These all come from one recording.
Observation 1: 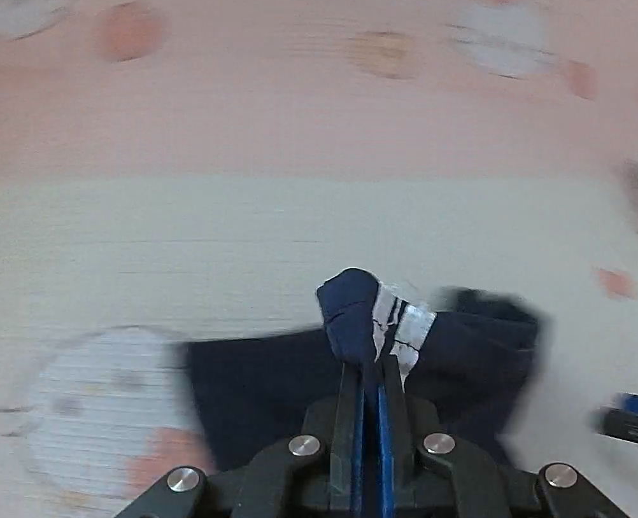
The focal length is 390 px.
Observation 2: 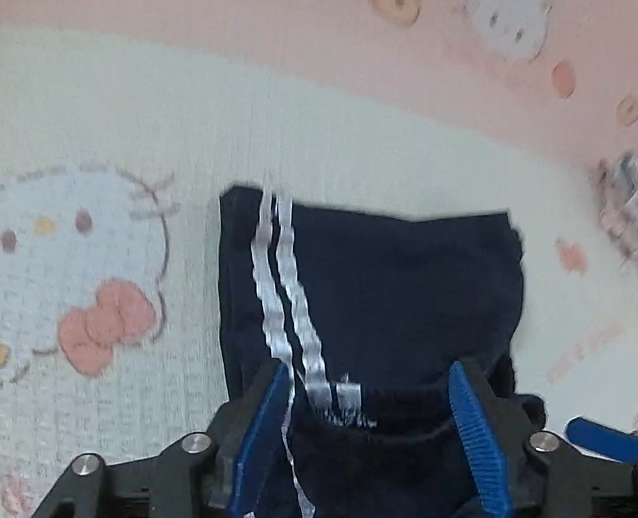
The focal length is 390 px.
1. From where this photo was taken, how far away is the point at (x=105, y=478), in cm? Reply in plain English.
6.8 cm from the camera.
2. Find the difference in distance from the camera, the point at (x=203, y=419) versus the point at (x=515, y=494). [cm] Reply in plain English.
Around 12.0 cm, I think.
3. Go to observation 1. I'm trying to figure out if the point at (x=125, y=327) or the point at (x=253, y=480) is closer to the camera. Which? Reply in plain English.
The point at (x=253, y=480), by the look of it.
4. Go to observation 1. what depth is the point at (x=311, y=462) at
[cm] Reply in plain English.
The depth is 7.4 cm.
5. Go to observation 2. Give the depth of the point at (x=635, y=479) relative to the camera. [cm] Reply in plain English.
Roughly 5.6 cm.
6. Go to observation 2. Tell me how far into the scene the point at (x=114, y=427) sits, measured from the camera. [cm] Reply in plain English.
Somewhere near 16.1 cm.
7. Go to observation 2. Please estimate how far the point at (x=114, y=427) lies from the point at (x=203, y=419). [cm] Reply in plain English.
Straight line: 4.7 cm.
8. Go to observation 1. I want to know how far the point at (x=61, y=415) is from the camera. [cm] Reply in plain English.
Depth: 18.4 cm.
